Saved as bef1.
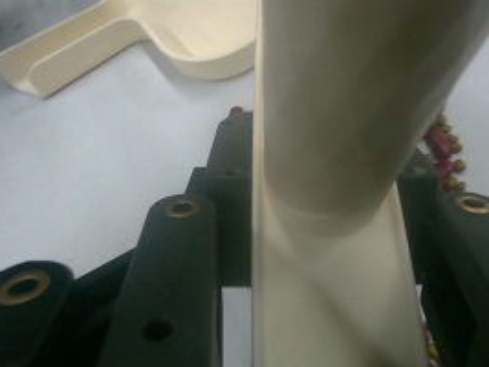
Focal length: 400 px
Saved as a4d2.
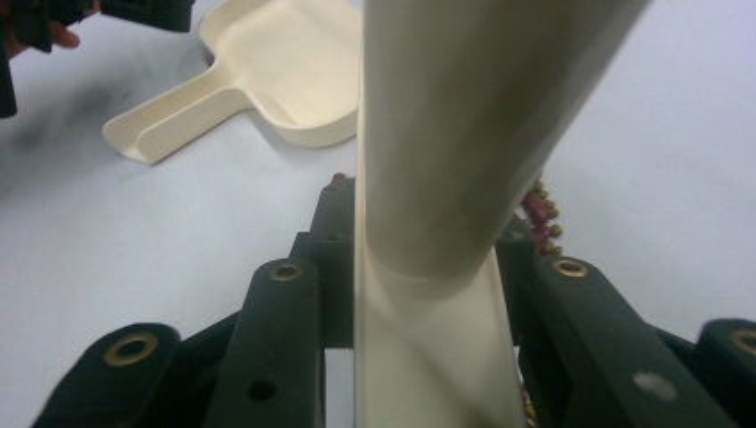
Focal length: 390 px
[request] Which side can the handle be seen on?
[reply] Left
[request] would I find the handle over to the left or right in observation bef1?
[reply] Left
